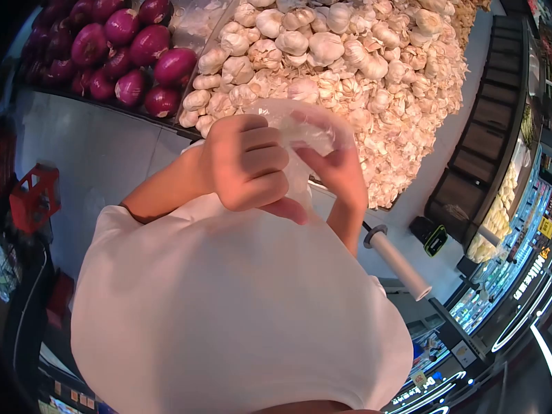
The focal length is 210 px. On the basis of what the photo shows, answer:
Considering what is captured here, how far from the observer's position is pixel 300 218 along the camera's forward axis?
0.609ft

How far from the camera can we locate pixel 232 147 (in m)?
0.165

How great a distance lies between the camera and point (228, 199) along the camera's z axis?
0.559 feet

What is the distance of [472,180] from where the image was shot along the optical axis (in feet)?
5.465

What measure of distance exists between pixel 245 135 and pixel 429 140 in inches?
26.85

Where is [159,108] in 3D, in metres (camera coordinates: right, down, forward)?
(-0.249, -0.204, 0.361)

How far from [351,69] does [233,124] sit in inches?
12.47

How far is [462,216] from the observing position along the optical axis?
170.2cm

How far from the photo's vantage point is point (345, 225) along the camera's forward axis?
0.349 meters

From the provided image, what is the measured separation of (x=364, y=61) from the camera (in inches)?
11.00

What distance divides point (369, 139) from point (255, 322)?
47.1 cm

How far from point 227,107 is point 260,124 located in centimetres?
25.8

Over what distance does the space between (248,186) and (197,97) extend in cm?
30.9

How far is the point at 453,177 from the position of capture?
1931mm

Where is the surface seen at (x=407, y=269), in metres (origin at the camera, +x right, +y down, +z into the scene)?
(0.423, 0.207, 0.572)

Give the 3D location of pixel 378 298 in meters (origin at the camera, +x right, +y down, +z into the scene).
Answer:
(0.136, 0.125, 0.242)

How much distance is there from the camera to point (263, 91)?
1.219ft
